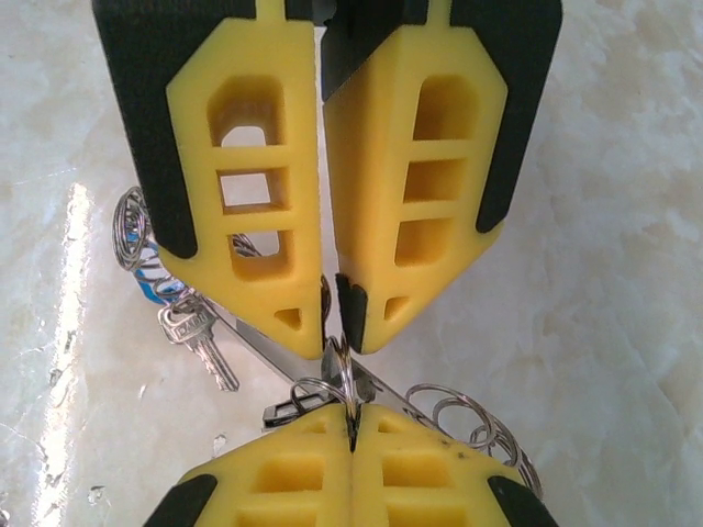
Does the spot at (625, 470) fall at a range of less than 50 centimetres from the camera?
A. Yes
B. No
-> A
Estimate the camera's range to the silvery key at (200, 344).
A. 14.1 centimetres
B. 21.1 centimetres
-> B
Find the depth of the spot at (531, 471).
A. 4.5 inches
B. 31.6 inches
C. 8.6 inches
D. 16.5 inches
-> C
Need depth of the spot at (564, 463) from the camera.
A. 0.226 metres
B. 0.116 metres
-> A
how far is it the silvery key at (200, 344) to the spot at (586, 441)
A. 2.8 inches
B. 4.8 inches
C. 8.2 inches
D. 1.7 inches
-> C
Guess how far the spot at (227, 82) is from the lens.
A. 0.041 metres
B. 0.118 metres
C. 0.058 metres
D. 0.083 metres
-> C
